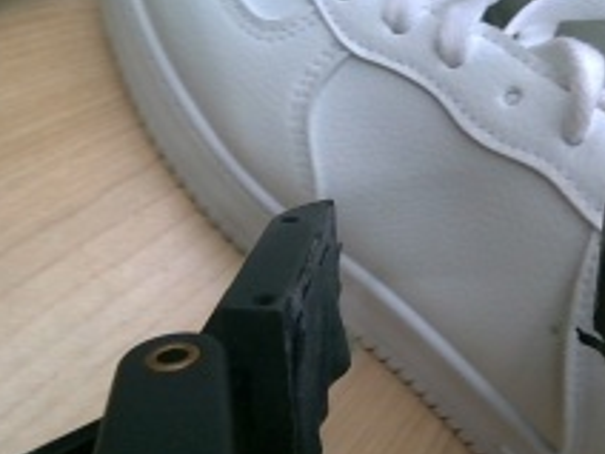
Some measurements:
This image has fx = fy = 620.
the spot at pixel <146, 244> vs the spot at pixel <309, 72> closest	The spot at pixel <309, 72>.
farther object (the spot at pixel <361, 87> | the spot at pixel <118, 47>)	The spot at pixel <118, 47>.
nearest pick (the spot at pixel <595, 67>, the spot at pixel <283, 44>)	The spot at pixel <595, 67>.
the spot at pixel <460, 304> camera range	144 mm.
the spot at pixel <146, 244> distance from the spot at pixel <309, 72>	68 mm.
the spot at pixel <118, 47> → the spot at pixel <595, 67> length	137 mm.
